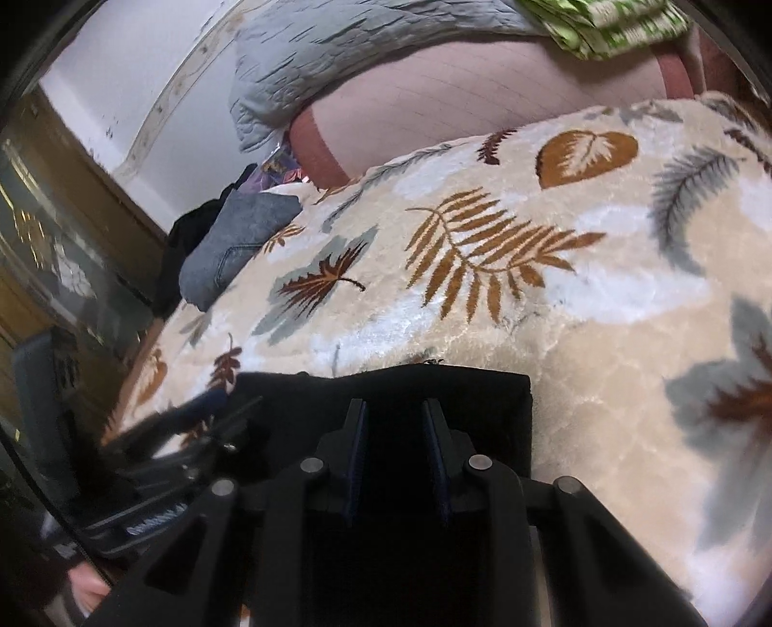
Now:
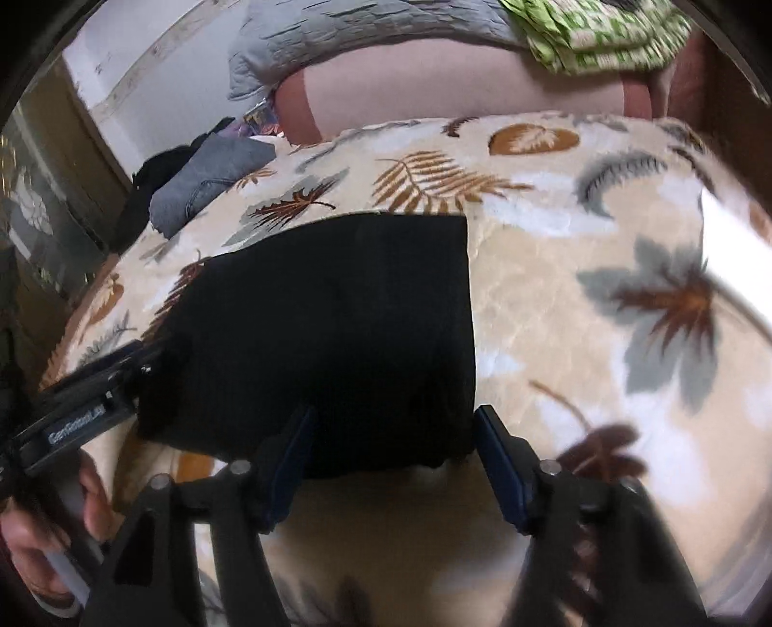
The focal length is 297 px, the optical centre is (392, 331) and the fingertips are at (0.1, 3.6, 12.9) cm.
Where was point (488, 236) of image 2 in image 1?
[555, 347]
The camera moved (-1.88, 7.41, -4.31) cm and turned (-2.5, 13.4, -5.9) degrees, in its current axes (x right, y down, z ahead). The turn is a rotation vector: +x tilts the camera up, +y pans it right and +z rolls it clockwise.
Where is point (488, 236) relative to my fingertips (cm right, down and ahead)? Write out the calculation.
In image 1: (555, 347)
Lens distortion: too large to triangulate
Depth ≈ 19.7 cm
Right of the camera ≈ 6.8 cm
Down from the camera ≈ -6.8 cm
From the fingertips = (right, down, depth) - fingertips = (6.8, -6.8, 19.7) - (0.1, 3.6, 12.9) = (6.7, -10.4, 6.8) cm
Between the fingers? no
